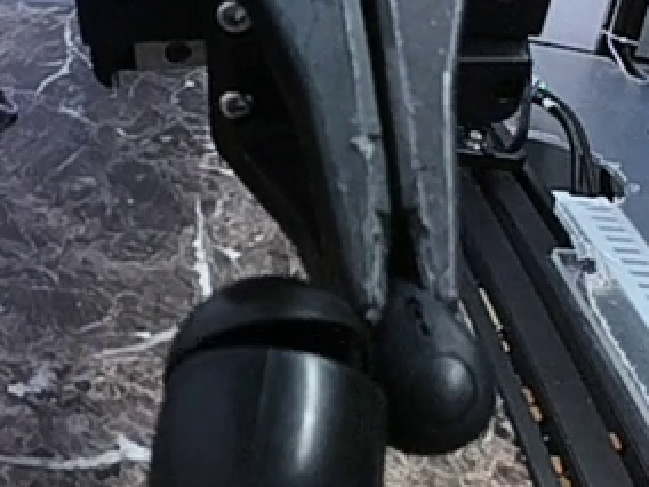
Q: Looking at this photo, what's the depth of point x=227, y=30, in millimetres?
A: 137 mm.
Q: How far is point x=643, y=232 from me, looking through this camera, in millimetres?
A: 428 mm.
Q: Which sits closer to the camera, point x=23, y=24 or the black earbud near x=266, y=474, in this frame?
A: The black earbud near x=266, y=474.
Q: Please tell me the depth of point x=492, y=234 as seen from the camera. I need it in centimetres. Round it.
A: 40 cm.
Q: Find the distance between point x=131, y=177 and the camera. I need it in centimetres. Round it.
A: 38 cm.
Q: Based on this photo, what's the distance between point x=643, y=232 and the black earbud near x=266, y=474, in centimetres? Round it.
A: 41 cm.
